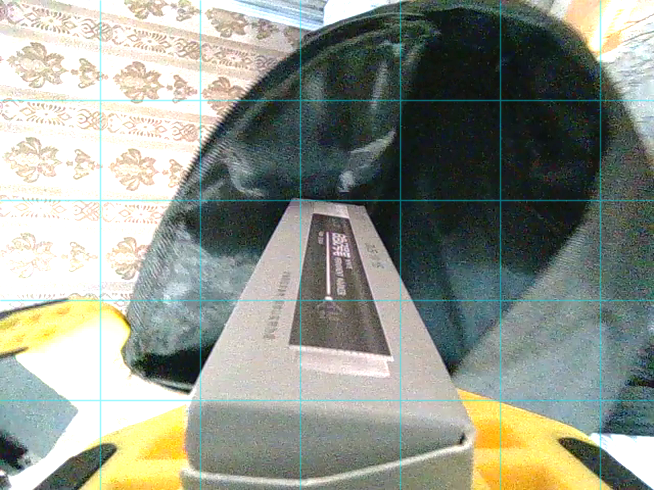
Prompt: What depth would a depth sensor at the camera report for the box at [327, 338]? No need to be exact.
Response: about 71 millimeters

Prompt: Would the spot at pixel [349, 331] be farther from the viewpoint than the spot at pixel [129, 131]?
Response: no

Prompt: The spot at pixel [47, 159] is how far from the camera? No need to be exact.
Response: about 589 millimeters

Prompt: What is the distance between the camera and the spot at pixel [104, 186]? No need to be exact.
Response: about 617 millimeters

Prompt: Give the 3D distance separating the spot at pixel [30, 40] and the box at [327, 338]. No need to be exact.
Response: about 750 millimeters

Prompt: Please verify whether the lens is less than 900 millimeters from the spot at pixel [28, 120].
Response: yes

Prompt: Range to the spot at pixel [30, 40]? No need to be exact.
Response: about 584 millimeters

